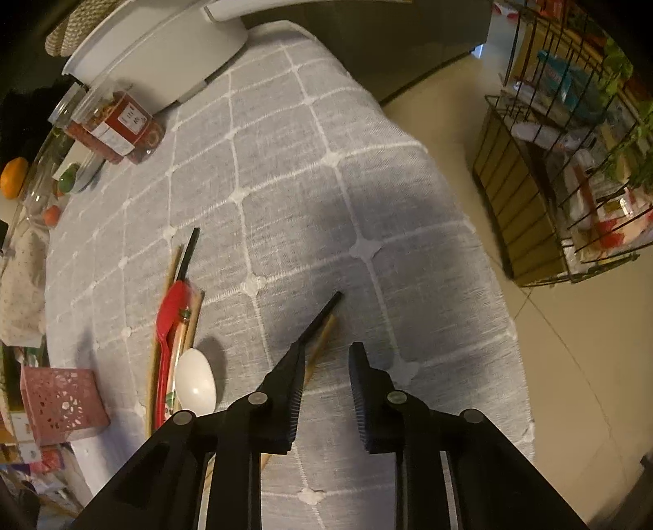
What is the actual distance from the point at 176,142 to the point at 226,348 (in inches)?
8.59

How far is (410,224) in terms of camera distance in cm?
13.6

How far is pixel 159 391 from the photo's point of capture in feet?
0.480

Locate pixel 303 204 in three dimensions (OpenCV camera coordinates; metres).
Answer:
(-0.016, -0.052, 0.152)

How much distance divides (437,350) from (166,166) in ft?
0.910

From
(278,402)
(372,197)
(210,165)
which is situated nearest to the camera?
(278,402)

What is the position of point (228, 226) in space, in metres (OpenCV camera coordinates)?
(-0.070, -0.042, 0.162)

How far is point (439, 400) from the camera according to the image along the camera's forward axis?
115 millimetres

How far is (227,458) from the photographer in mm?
51

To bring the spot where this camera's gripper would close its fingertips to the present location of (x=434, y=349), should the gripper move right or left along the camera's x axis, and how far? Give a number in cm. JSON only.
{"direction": "right", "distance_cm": 5.5}

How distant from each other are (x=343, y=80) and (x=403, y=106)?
1.560 ft

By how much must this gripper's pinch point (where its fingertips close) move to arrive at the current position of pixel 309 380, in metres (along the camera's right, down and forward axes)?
(-0.011, 0.016, 0.004)

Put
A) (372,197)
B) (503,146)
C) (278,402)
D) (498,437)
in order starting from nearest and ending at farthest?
(498,437), (278,402), (372,197), (503,146)

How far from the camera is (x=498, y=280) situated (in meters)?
0.403

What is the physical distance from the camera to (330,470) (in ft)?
0.392

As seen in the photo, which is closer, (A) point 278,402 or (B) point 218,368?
(A) point 278,402

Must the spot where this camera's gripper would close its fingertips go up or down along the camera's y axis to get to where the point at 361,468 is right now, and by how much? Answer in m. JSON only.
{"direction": "down", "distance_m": 0.068}

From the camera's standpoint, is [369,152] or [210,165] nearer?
[369,152]

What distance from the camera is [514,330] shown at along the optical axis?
0.376 feet

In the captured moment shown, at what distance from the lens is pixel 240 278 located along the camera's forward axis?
153mm

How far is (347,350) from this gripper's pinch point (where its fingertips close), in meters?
0.010

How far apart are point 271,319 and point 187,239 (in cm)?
9.6

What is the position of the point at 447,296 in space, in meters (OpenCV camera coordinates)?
(0.064, 0.005, 0.125)

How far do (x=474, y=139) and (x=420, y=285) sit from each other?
571 millimetres

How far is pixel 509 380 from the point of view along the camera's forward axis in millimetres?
108

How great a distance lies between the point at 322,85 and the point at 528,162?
0.897 ft

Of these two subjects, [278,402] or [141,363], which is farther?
[141,363]
